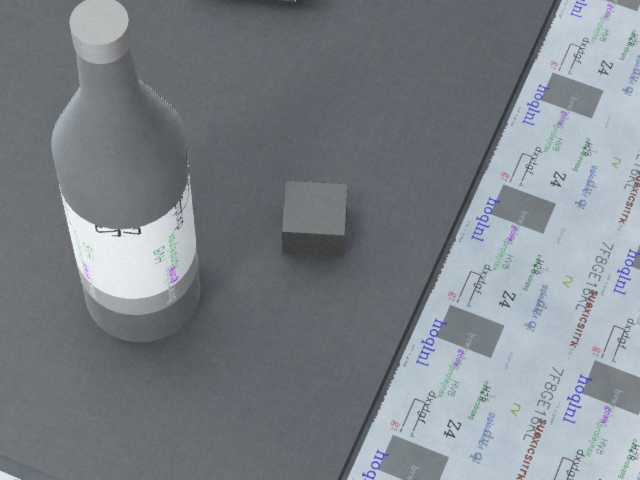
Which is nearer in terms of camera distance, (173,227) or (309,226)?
(173,227)

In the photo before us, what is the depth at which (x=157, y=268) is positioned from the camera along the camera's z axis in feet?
3.53

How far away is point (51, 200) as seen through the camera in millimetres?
1207

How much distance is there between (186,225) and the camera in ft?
3.51

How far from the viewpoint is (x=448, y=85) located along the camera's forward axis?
4.123 ft

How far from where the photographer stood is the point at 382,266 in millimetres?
1186

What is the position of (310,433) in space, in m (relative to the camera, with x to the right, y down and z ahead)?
(-0.006, 0.122, 1.128)

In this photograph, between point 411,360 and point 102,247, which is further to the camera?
point 411,360

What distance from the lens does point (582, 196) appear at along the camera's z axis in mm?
2064

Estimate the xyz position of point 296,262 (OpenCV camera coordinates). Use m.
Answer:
(-0.016, 0.015, 1.187)

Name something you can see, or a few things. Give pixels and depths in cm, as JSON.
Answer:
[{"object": "bottle", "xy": [125, 186], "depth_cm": 99.0}]

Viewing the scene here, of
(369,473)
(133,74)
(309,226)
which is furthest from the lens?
(369,473)

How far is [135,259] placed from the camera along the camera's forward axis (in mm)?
1058

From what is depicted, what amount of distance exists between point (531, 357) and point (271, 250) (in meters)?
0.83

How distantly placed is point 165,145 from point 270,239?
21.6 centimetres

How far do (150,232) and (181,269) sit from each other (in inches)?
2.73

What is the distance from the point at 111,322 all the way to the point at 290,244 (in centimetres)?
13.0

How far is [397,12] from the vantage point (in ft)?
4.22
